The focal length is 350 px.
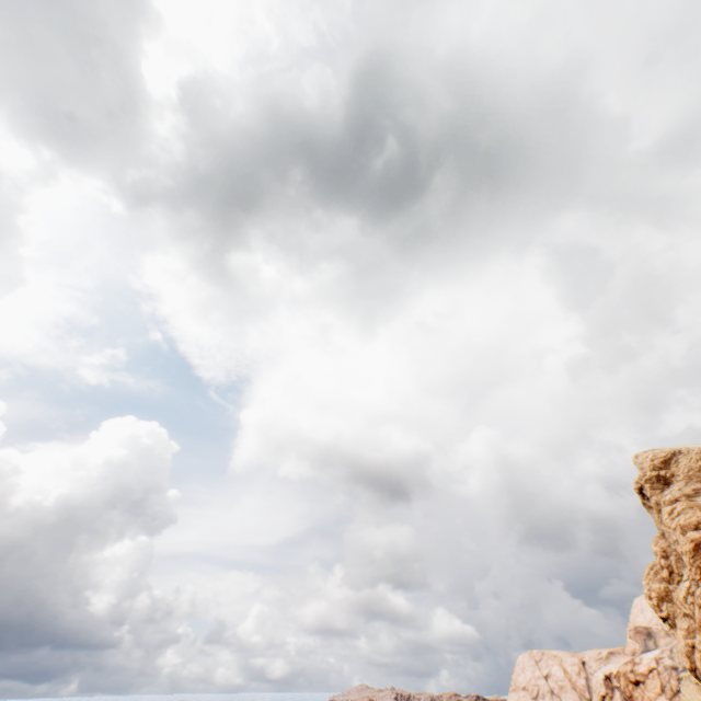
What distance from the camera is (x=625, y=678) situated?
7738 cm

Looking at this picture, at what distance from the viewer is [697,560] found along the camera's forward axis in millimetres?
23594

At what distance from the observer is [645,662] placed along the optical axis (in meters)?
76.6

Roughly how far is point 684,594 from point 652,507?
11.1 meters

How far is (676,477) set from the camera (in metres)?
34.3

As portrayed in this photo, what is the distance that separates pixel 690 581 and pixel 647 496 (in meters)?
11.3

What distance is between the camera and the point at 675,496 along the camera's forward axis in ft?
108

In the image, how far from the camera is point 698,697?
58656 mm

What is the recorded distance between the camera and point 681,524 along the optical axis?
1126 inches

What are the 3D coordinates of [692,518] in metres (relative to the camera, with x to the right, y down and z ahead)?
(27.42, 13.47, 28.08)

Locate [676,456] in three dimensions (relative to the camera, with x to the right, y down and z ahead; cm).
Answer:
(3286, 1066, 3534)

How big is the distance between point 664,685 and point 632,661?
620cm

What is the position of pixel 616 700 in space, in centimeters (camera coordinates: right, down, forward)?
(6020, 7931, 7944)

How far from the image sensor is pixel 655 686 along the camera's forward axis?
240 ft

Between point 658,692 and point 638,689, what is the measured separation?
166 inches

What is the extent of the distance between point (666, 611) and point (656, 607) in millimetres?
906

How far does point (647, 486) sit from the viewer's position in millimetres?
35906
